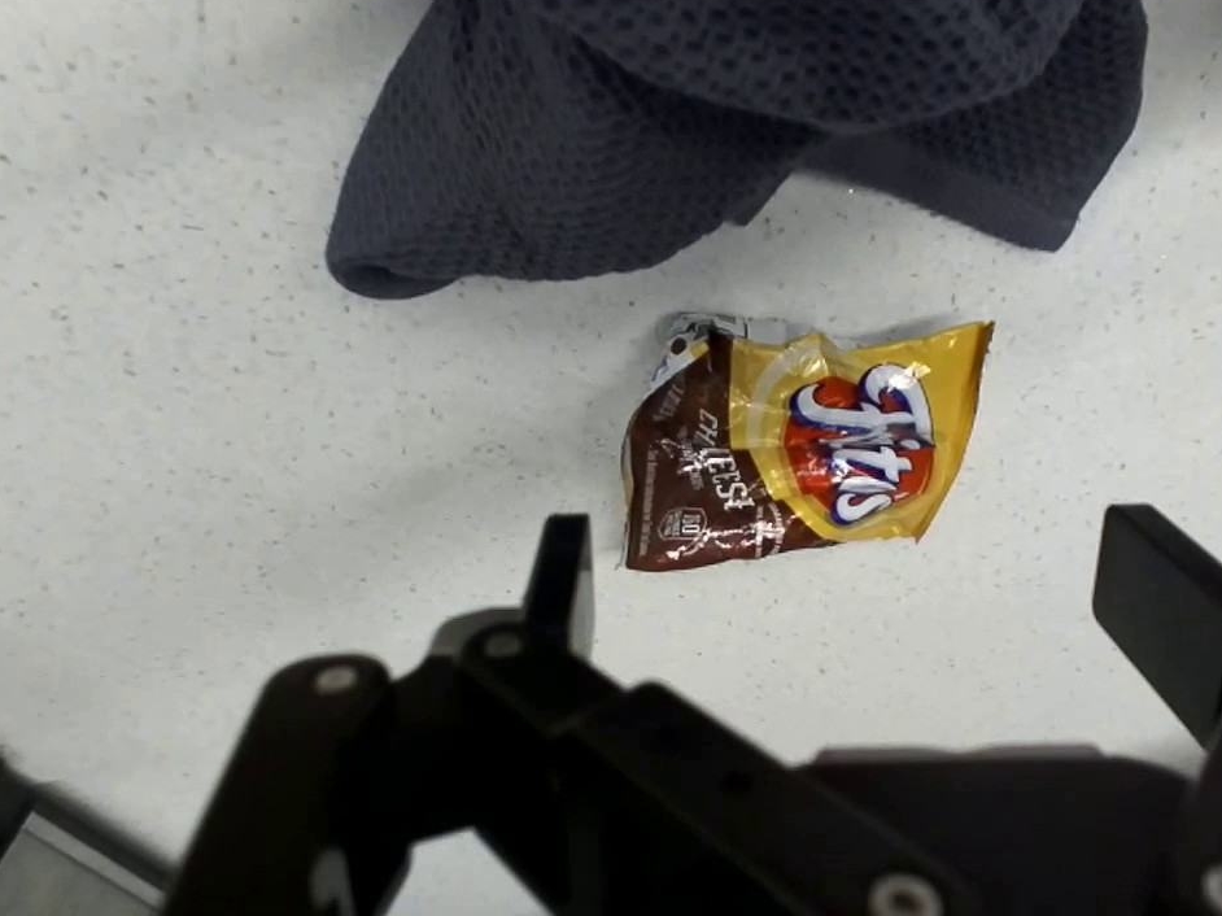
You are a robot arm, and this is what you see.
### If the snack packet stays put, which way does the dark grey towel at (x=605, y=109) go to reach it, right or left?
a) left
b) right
b

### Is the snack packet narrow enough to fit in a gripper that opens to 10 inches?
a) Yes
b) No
a

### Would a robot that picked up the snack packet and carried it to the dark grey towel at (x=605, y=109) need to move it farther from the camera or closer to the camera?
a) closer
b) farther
a

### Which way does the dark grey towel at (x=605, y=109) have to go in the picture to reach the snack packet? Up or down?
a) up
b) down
b

